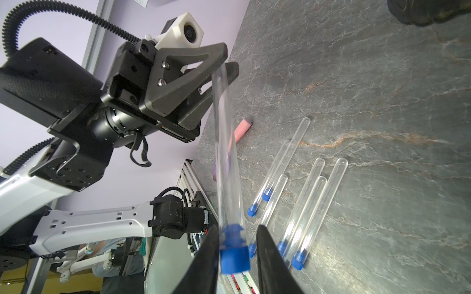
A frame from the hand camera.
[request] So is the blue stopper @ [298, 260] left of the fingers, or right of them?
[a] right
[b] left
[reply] [a] right
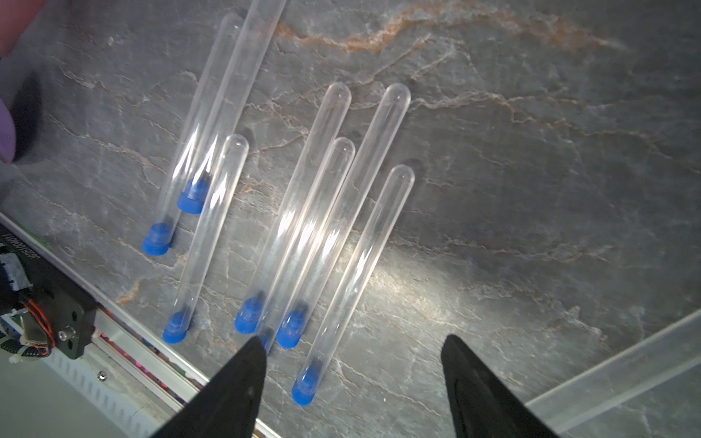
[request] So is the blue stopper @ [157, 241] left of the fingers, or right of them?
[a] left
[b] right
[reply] [a] left
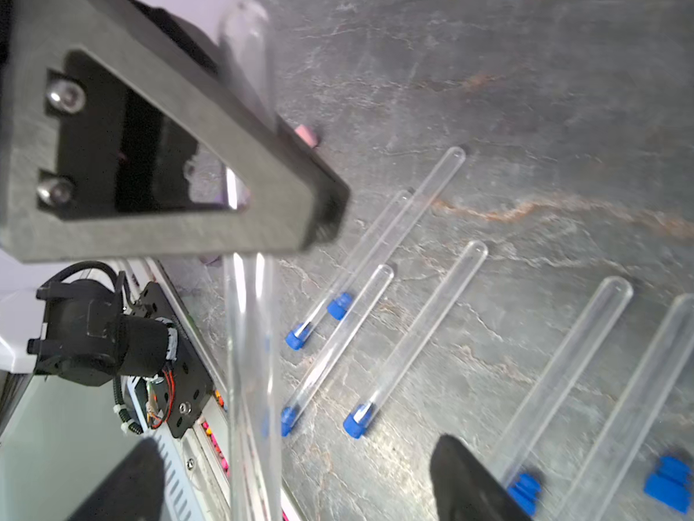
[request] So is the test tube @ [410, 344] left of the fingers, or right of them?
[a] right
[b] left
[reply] [a] right
